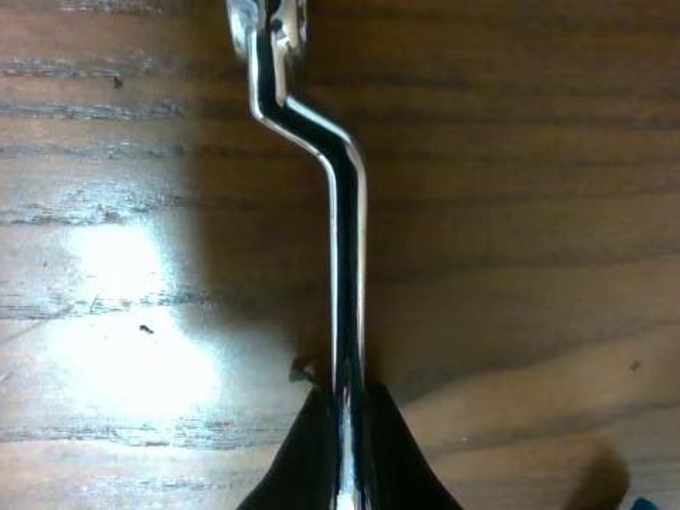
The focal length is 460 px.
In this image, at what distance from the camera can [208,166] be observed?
72 mm

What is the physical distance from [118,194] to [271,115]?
0.090 feet

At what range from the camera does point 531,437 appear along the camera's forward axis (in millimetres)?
108

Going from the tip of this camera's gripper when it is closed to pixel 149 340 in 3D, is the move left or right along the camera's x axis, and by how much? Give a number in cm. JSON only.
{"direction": "left", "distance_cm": 3.6}

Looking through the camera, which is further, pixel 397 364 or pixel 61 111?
pixel 397 364

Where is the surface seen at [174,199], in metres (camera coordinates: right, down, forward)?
(-0.026, -0.009, 0.074)

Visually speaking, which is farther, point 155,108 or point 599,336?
point 599,336

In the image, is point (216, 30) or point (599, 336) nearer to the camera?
point (216, 30)

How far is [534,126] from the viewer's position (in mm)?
74

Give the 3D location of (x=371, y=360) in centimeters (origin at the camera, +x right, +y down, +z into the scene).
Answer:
(0.6, 2.1, 9.3)

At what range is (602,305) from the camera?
0.092 meters

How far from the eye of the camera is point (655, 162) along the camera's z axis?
0.079 m

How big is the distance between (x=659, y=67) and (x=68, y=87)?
8.9 cm

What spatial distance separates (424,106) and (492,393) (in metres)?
0.064

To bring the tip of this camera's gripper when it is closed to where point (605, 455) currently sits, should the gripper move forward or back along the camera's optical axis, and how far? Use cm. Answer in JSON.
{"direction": "forward", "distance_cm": 2.0}

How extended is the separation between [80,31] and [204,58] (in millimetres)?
16

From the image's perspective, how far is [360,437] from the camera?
3.95 inches

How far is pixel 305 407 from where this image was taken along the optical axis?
0.083 metres

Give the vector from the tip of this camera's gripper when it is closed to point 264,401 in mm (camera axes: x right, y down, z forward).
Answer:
(-16, -4, 0)

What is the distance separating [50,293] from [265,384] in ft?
0.139

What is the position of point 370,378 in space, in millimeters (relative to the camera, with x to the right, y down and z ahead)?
(6, 26, 95)

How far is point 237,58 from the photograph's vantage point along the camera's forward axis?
65 millimetres

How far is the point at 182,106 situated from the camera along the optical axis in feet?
0.221

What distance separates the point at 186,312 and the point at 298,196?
30 mm

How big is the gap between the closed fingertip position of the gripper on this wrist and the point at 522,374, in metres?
0.040
